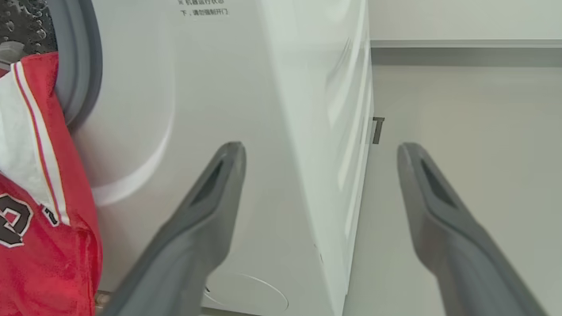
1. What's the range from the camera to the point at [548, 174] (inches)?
25.8 inches, roughly.
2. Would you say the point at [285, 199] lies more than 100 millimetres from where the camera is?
yep
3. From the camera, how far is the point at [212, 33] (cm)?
Roughly 24.2 centimetres from the viewpoint.
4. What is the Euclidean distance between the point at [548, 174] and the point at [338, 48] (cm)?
I get 48.2 centimetres.
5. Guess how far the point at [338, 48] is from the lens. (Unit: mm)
It's 442 millimetres away.
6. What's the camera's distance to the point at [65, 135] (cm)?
Looks like 35.4 centimetres.
